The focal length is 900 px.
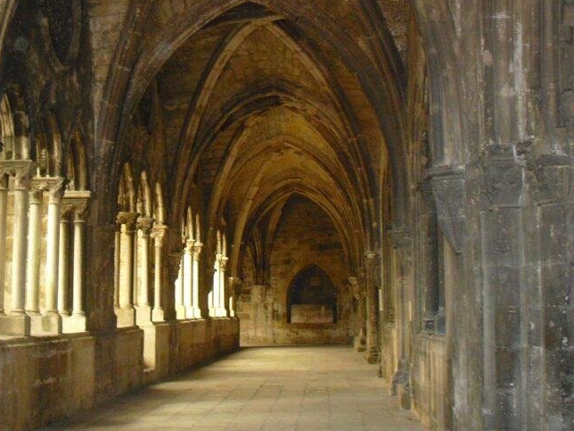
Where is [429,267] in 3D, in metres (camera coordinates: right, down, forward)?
(1.51, 0.55, 9.83)

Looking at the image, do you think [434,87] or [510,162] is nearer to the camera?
[510,162]

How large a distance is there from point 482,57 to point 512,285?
59.4 inches

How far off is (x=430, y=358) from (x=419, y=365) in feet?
3.63

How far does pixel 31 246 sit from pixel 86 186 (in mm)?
1545

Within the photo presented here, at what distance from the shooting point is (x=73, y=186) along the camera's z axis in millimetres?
10746

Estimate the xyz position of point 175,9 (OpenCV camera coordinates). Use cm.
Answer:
(-148, -274, 1185)

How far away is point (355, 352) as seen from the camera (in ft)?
79.9

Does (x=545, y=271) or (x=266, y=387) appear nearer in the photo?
(x=545, y=271)

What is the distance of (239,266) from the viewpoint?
2871 centimetres

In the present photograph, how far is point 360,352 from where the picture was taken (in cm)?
2372

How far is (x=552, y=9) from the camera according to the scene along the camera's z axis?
5.78 m

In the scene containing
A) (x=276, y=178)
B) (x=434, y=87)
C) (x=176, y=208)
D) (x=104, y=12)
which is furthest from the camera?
(x=276, y=178)

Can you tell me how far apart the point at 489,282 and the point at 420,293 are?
4.53 m

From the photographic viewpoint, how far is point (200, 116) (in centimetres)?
1604

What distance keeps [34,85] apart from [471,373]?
5.31 metres

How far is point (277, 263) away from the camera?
3373 cm

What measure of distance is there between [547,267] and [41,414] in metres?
5.39

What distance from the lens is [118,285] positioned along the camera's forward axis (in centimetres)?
1386

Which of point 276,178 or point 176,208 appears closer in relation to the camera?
point 176,208

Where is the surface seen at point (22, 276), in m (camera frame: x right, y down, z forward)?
(-2.70, 0.62, 9.10)

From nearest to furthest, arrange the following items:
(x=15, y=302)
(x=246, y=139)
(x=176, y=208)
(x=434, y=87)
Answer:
1. (x=434, y=87)
2. (x=15, y=302)
3. (x=176, y=208)
4. (x=246, y=139)

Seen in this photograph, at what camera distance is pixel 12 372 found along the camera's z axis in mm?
8071
